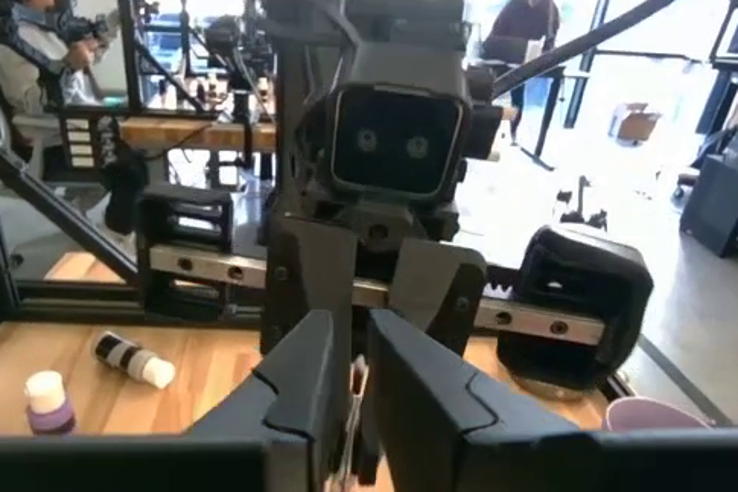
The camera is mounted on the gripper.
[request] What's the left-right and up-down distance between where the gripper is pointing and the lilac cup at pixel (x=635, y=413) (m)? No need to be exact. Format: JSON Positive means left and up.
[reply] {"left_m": -0.23, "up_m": -0.19}
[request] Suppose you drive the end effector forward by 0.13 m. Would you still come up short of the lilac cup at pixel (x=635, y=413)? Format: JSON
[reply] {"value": true}
